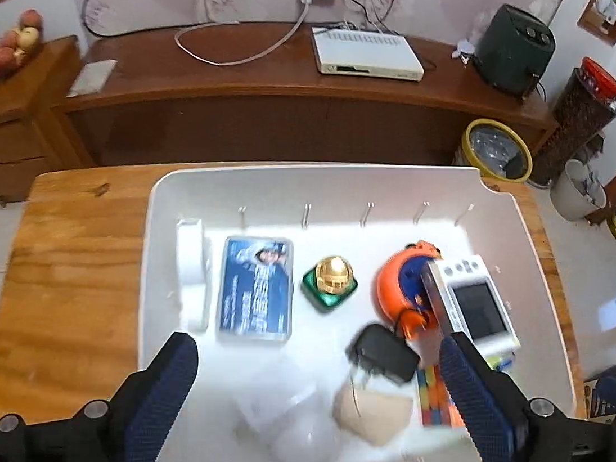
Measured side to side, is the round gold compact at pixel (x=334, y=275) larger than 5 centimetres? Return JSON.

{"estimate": false}

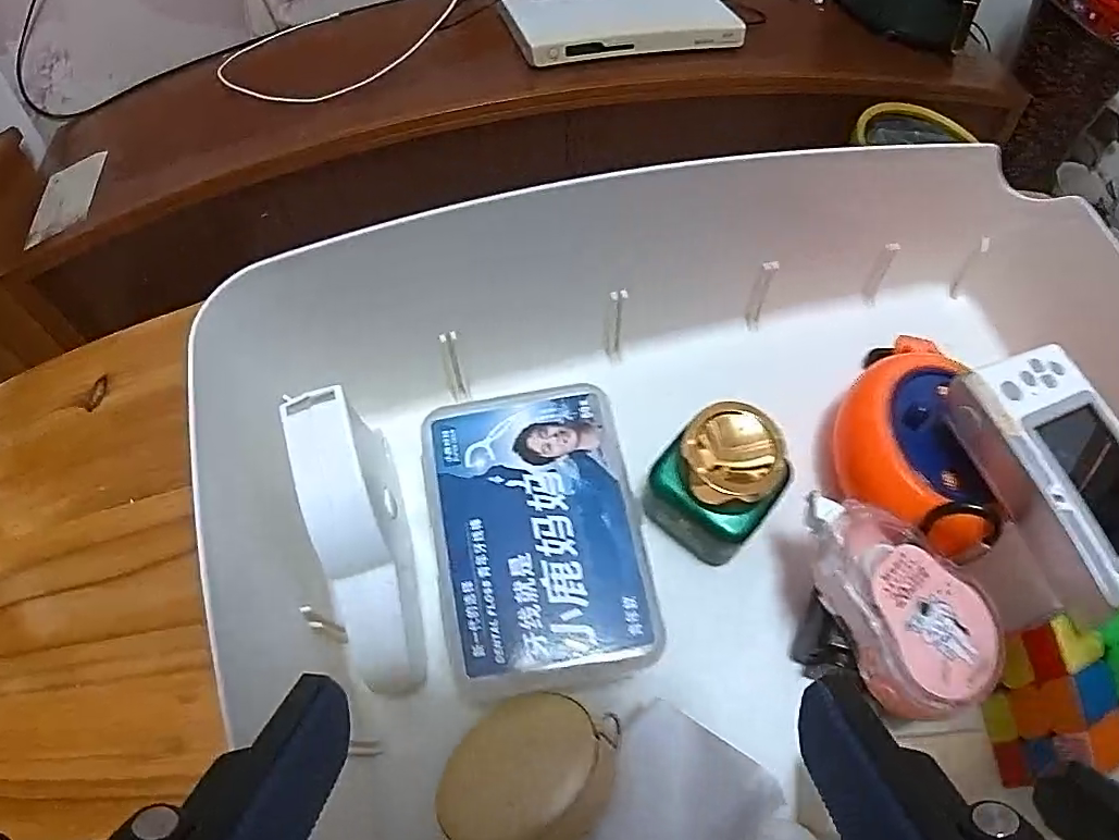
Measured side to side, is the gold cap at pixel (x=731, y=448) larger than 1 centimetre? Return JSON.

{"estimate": true}

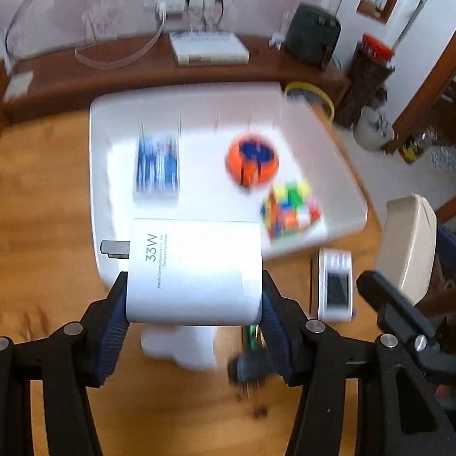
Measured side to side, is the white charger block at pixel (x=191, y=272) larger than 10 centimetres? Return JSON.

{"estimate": false}

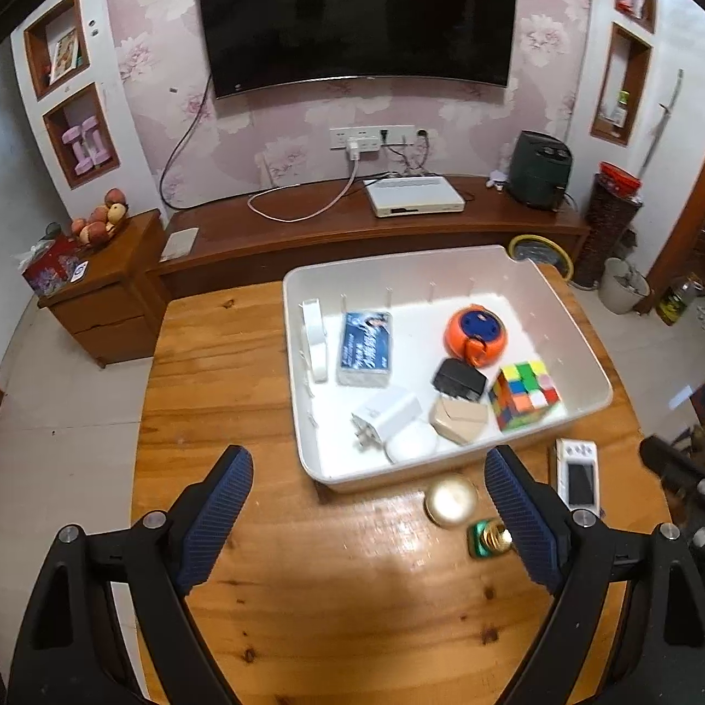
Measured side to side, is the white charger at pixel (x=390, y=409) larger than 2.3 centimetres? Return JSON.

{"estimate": true}

